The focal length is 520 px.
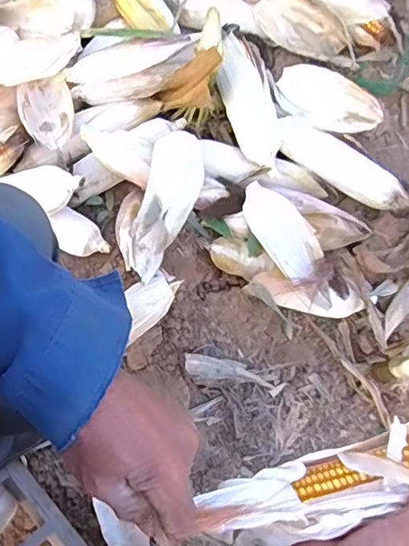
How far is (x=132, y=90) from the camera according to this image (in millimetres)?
852

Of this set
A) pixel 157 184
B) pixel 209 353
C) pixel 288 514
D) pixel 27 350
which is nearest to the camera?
pixel 27 350

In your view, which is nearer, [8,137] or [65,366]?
[65,366]

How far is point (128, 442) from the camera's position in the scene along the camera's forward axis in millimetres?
310

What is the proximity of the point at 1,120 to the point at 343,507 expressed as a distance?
731 mm

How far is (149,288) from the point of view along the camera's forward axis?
2.463 ft

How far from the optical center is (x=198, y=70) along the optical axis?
775 millimetres

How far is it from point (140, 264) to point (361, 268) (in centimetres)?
36.8

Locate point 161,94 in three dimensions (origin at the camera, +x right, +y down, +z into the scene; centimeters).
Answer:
(-7.5, -29.5, 87.7)

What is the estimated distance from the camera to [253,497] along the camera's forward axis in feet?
1.273

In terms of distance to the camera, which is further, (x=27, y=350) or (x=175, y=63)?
(x=175, y=63)

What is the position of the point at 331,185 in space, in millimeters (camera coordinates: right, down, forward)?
(193, -136, 870)

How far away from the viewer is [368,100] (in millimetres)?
852

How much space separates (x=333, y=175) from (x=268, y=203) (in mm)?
130

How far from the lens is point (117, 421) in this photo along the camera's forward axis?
1.022 ft

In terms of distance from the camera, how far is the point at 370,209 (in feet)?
2.956

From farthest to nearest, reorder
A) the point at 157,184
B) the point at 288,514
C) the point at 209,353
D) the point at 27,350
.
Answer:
the point at 209,353, the point at 157,184, the point at 288,514, the point at 27,350

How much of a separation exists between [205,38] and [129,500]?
0.655 m

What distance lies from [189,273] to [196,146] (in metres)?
0.198

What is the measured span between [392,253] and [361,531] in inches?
23.05

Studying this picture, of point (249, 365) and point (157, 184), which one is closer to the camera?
point (157, 184)

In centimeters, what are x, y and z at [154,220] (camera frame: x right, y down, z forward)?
(-7.0, -7.1, 71.7)

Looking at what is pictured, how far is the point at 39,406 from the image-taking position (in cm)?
30.9
